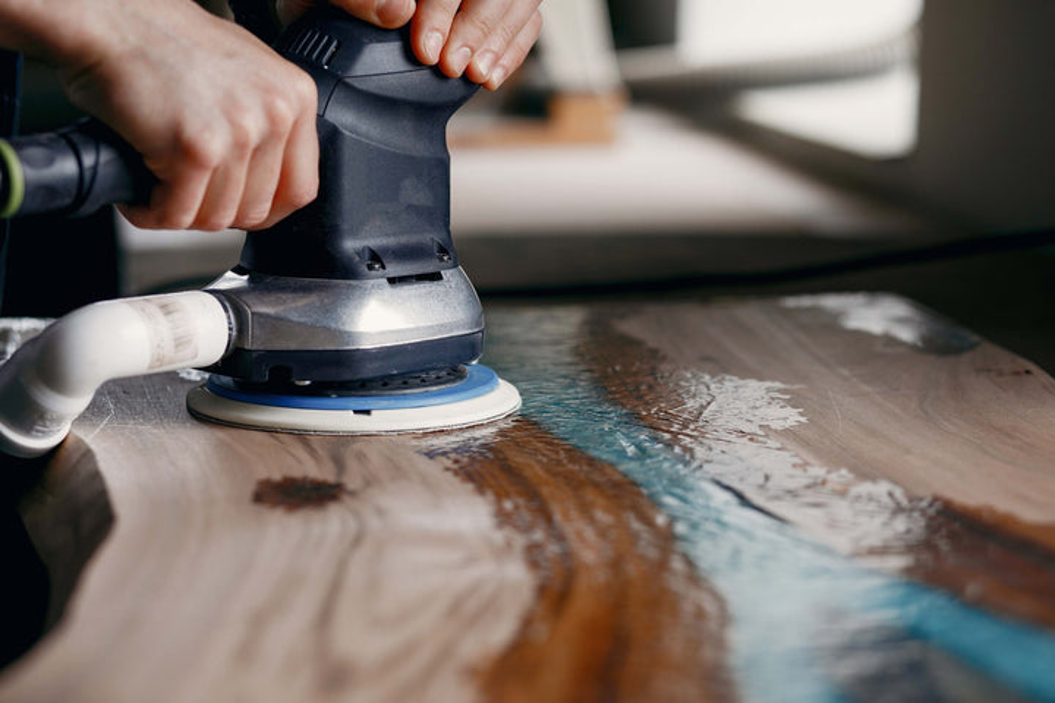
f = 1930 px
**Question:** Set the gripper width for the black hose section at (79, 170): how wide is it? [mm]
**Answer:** About 39 mm.

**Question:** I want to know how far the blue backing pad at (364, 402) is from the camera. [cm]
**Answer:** About 88.8 cm.

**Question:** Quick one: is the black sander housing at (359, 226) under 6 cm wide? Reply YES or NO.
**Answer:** NO.

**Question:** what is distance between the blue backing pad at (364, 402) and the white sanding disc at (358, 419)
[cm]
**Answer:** About 1.3 cm.

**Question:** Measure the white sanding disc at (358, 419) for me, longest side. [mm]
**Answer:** About 150 mm.

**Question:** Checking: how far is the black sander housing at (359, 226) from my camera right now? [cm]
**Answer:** About 89.7 cm.

